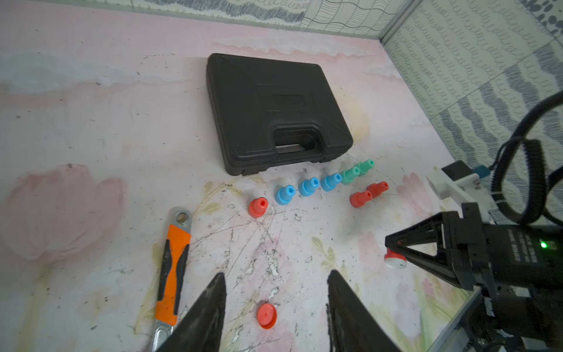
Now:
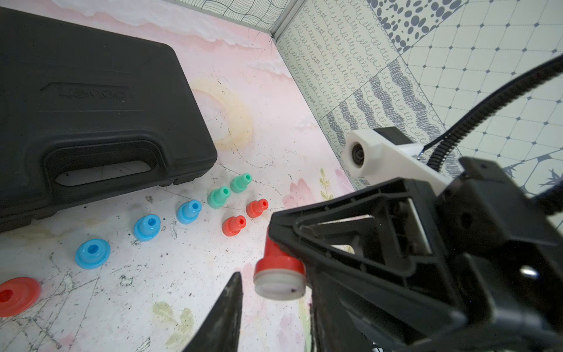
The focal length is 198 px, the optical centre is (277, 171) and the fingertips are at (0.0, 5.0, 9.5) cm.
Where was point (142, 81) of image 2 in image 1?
[308, 91]
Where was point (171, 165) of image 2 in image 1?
[327, 147]
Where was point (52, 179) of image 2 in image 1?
[272, 148]
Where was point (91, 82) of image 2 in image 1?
[286, 94]
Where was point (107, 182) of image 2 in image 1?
[291, 154]
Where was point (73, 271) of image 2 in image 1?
[274, 203]
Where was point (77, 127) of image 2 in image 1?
[284, 119]
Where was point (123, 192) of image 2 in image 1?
[295, 162]
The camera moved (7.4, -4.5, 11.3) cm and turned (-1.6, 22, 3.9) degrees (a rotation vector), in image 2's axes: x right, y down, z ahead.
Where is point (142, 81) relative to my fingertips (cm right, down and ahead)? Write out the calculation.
In image 1: (308, 91)
Lens distortion: small
Corrected for the turn = (308, 91) rotated by (1.6, -22, -3.9) degrees = (225, 83)
Disparity in x = 225 - 142 = 83 px
Pixels from centre = 225 - 277 = -52 px
Depth = (focal length · move right - pixels from centre · move ahead) / disparity = (198 · 7.4 - (-52) · 11.3) / 83 = (1465.2 - (-587.6)) / 83 = 2052.8 / 83 = 24.7 cm
Right of the camera ≈ -16.9 cm
Down from the camera ≈ -10.5 cm
From the fingertips = (right, down, depth) - fingertips = (-16.9, -10.5, 24.7) - (0.0, 5.0, 9.5) = (-16.9, -15.5, 15.2) cm
If I closed now, would that point be between the fingertips? no
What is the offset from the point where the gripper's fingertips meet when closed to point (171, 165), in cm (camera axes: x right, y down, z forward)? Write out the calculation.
In image 1: (327, 147)
Lens distortion: small
Corrected for the turn = (327, 147) rotated by (1.6, -22, -3.9) degrees = (248, 141)
Disparity in x = 248 - 171 = 77 px
Pixels from centre = 248 - 277 = -29 px
Depth = (focal length · move right - pixels from centre · move ahead) / disparity = (198 · 7.4 - (-29) · 11.3) / 77 = (1465.2 - (-327.7)) / 77 = 1792.9 / 77 = 23.3 cm
Right of the camera = (x - centre x) · depth / focal length = (171 - 277) · 23.3 / 198 = -12.5 cm
Down from the camera = (y - centre y) · depth / focal length = (165 - 171) · 23.3 / 198 = -0.7 cm
From the fingertips = (right, down, depth) - fingertips = (-12.5, -0.7, 23.3) - (0.0, 5.0, 9.5) = (-12.5, -5.7, 13.8) cm
If I closed now, would that point be between the fingertips? no
